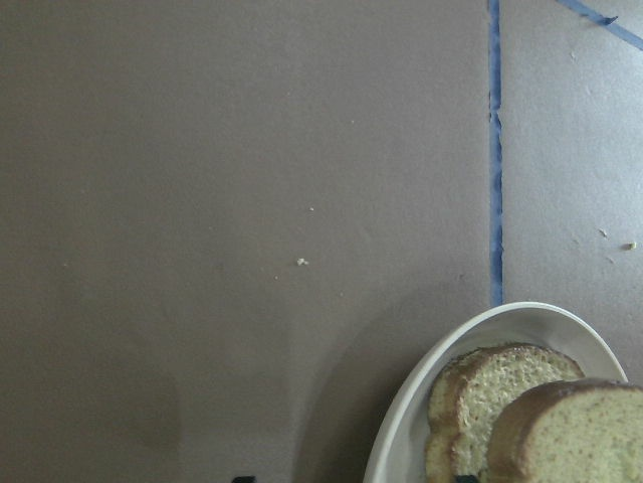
How far does the spot at pixel (335,295) lie from the point of view of this shot, in inches?
8.3
What's the depth of the spot at pixel (580,434) in this frame, in inches?
7.5
Estimate how far the spot at pixel (373,399) lies from the spot at pixel (251,149) in the physical scene. Give it in inches.
4.9
Guess how far the spot at pixel (373,399) is from the lens. Give it in inches.
8.5
Depth check: which is nearer the camera, the spot at pixel (17,318) or the spot at pixel (457,273)?
spot at pixel (17,318)
